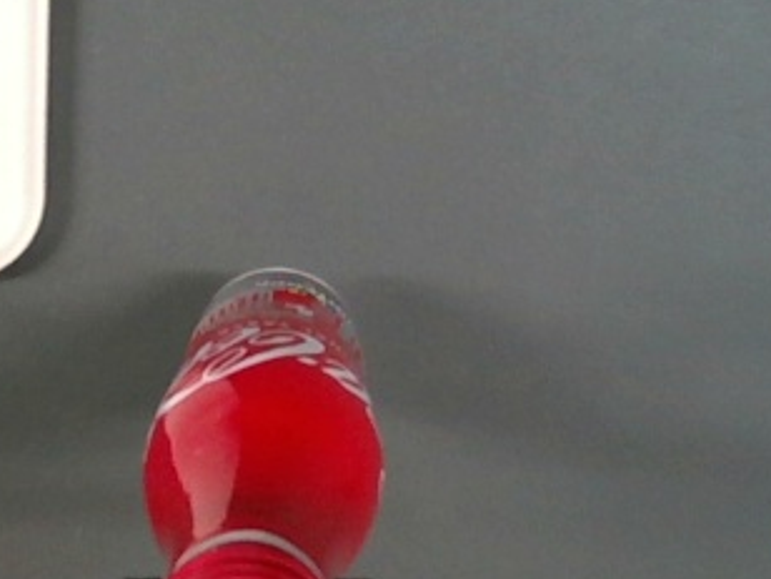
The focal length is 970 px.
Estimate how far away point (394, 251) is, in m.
0.373
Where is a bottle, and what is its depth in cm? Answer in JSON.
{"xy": [264, 459], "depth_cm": 17.6}
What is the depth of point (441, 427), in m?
0.393
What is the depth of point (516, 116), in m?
0.359
